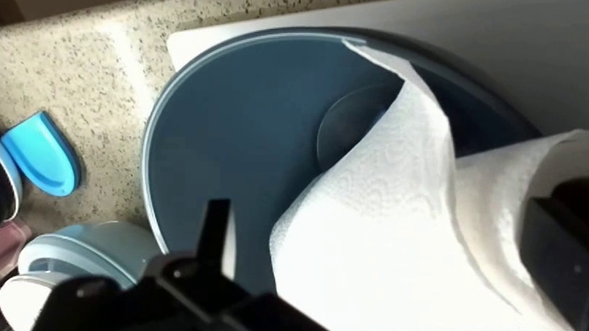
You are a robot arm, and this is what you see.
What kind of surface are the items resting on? A beige speckled countertop
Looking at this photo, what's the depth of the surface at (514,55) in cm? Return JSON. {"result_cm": 34.3}
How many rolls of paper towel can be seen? There is one roll of paper towel.
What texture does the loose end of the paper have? A faint embossed pattern
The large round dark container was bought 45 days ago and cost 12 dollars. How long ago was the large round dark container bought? It was bought 45 days ago.
